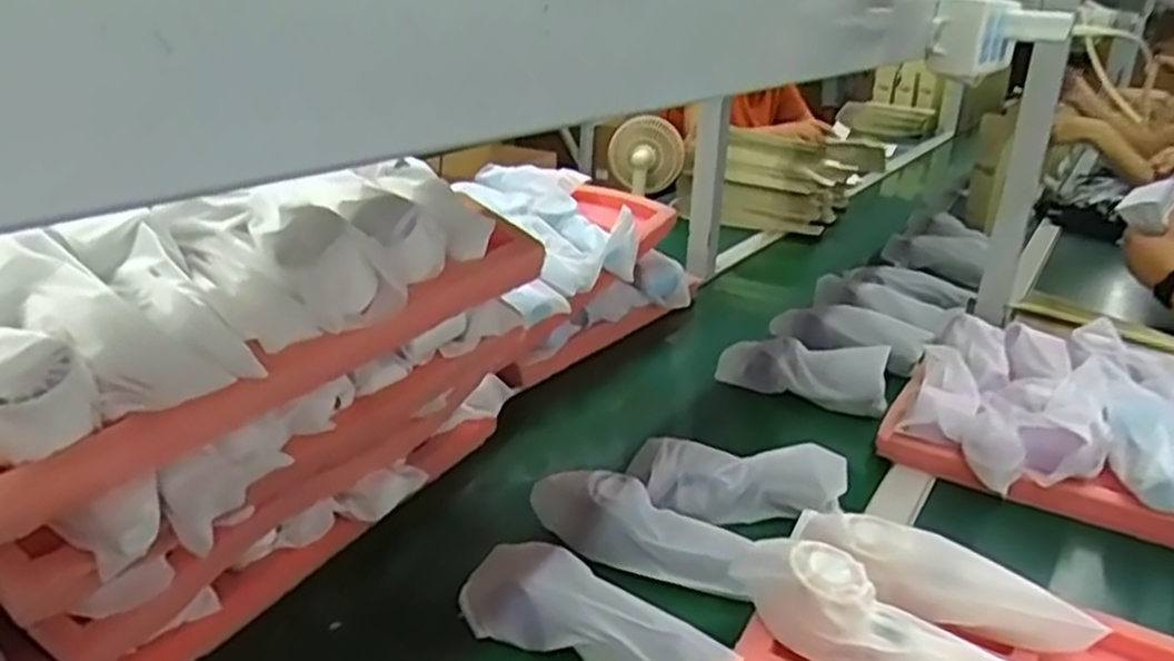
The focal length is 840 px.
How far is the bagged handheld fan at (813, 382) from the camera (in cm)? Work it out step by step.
Edges: (715, 370), (886, 385)
Real size ~ 19.7 cm
Size in pixels = sqrt((886 - 715)**2 + (385 - 370)**2) = 172 px
Depth = focal length * real size / size in pixels = 840 * 19.7 / 172 = 96.2 cm
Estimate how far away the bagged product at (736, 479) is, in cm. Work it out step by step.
Edges: (626, 472), (848, 480)
Real size ~ 19.5 cm
Size in pixels = sqrt((848 - 626)**2 + (480 - 472)**2) = 222 px
Depth = focal length * real size / size in pixels = 840 * 19.5 / 222 = 73.8 cm
